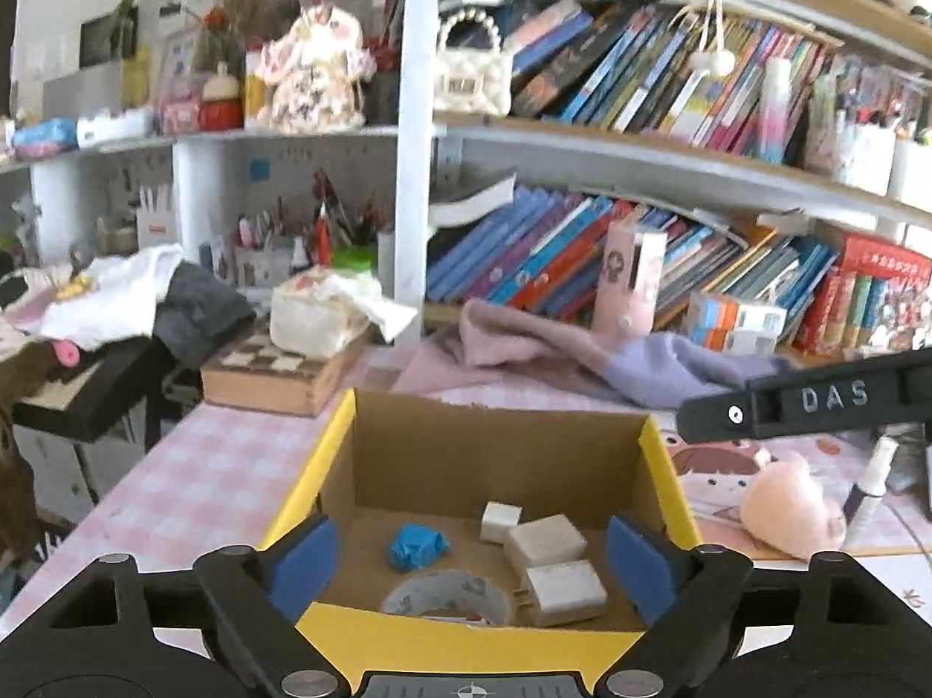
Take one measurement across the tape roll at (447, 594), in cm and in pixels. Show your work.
Actual size ≈ 7.6 cm
Edges: (393, 590), (510, 600)
Size in the image = √((510 − 393)² + (600 − 590)²) = 117 px
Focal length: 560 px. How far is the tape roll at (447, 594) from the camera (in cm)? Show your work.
Depth = focal length × actual size / size in the image = 560 × 7.6 / 117 = 36.4 cm
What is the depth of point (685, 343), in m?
0.68
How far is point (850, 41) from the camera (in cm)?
58.4
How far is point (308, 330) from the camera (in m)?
0.60
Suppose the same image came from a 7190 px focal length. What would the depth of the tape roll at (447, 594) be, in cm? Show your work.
Depth = focal length × actual size / size in the image = 7190 × 7.6 / 117 = 467.0 cm
